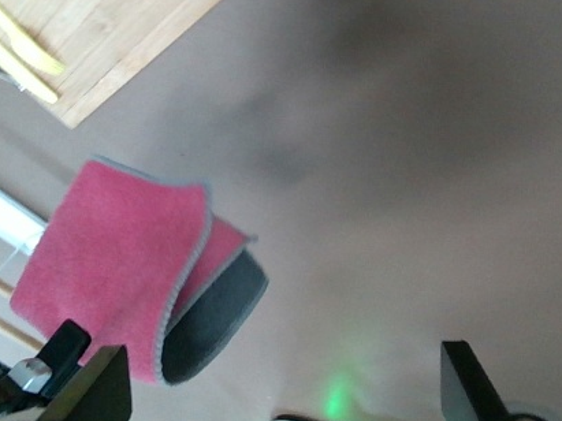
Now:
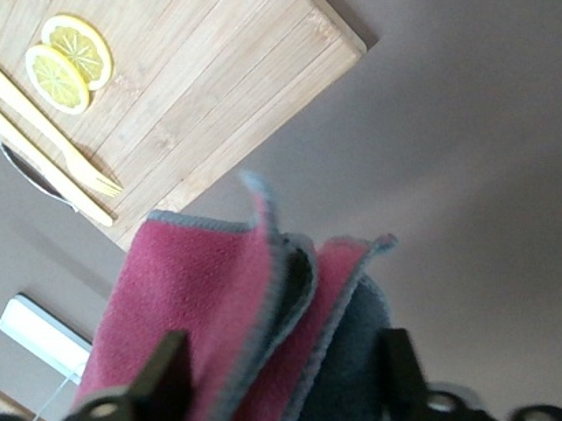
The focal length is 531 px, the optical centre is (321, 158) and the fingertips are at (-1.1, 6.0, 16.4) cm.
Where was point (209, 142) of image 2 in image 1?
[143, 27]
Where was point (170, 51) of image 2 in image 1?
out of view
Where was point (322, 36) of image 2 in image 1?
out of view
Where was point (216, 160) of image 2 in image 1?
[149, 43]
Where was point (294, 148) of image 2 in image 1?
[216, 34]
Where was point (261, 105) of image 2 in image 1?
out of view
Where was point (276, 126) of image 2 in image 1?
[200, 14]
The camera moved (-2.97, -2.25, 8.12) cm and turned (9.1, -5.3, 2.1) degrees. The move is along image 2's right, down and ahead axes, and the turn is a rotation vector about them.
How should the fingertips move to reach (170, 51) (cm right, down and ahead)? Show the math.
In image 1: out of view, so can't triangulate
Estimated depth ≈ 36.1 cm
Right of the camera = (x - centre x) · depth / focal length = (170 - 321) · 36.1 / 531 = -10.3 cm
Down from the camera = (y - centre y) · depth / focal length = (51 - 158) · 36.1 / 531 = -7.3 cm
From the fingertips = (right, down, depth) - fingertips = (-10.3, -7.3, 36.1) - (-1.1, 6.0, 16.4) = (-9.2, -13.3, 19.7) cm
Between the fingers? no
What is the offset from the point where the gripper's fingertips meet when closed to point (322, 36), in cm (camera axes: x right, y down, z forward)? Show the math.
In image 1: out of view, so can't triangulate
Estimated depth ≈ 32.0 cm
Right of the camera = (x - centre x) · depth / focal length = (322 - 321) · 32.0 / 531 = 0.1 cm
Down from the camera = (y - centre y) · depth / focal length = (36 - 158) · 32.0 / 531 = -7.4 cm
From the fingertips = (right, down, depth) - fingertips = (0.1, -7.4, 32.0) - (-1.1, 6.0, 16.4) = (1.2, -13.4, 15.6) cm
Between the fingers? no
